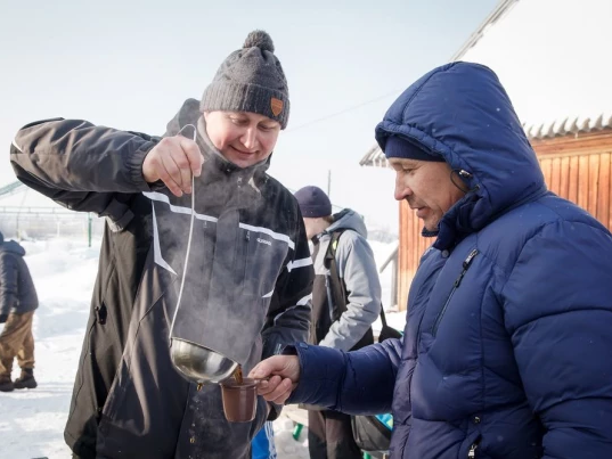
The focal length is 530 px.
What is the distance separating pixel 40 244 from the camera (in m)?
27.4

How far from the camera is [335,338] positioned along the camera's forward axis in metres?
4.09

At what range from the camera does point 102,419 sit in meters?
1.90

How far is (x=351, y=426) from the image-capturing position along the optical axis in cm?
403

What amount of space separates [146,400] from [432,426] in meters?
1.03

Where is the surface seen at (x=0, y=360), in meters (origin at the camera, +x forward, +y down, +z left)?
(6.89, 1.73, 4.03)

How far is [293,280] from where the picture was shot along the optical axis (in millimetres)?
2499

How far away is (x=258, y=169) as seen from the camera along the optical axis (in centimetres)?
235

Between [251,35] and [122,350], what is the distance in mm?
1478

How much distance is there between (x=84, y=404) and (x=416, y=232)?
1011 cm

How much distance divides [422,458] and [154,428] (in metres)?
0.98

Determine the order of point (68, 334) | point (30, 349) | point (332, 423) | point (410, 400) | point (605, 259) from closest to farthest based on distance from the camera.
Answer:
point (605, 259) < point (410, 400) < point (332, 423) < point (30, 349) < point (68, 334)

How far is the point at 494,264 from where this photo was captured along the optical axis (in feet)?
4.55

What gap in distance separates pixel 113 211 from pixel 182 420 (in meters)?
0.83

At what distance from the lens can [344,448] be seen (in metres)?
4.03

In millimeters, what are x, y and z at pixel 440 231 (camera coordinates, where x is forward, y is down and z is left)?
(1617, 7, -410)

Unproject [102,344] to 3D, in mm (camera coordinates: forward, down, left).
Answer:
(1996, 438, 777)

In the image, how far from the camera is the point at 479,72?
158 centimetres

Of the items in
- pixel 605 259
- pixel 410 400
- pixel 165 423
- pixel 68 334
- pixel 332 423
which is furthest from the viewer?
pixel 68 334

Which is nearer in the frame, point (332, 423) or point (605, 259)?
point (605, 259)

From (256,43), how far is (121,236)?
1071 millimetres

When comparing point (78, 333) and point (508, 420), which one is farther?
point (78, 333)

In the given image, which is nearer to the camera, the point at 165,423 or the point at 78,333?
the point at 165,423
